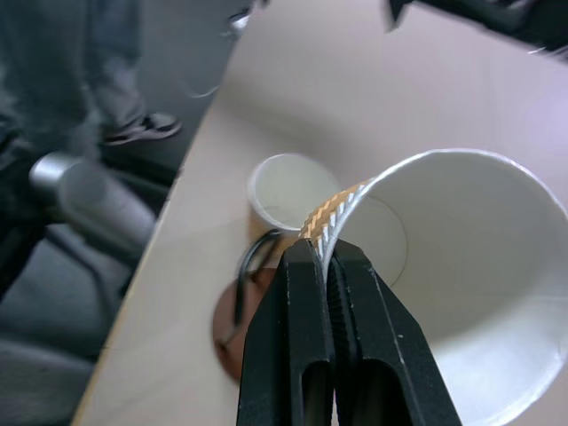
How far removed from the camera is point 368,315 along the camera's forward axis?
0.06 metres

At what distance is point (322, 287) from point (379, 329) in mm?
13

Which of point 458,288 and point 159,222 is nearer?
point 458,288

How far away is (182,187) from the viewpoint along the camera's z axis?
14.01 inches

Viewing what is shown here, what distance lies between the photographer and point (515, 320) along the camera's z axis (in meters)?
0.11

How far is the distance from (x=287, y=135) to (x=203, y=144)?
0.10 metres

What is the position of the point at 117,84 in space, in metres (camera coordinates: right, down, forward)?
(-0.454, -0.362, 0.975)

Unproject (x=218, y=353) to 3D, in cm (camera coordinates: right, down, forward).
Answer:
(-5.1, 11.6, 29.1)

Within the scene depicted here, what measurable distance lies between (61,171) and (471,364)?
462mm

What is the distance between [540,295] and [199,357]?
0.25 metres

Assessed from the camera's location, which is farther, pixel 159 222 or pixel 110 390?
pixel 159 222

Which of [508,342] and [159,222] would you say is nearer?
[508,342]

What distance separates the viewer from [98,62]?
0.90 meters

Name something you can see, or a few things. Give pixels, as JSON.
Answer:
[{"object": "wire cup holder", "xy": [240, 311]}]

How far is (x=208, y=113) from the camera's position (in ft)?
1.35

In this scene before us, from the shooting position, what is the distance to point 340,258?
0.249 feet

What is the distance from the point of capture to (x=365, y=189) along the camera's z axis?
0.09 m

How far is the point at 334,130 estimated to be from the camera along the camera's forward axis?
0.45 m
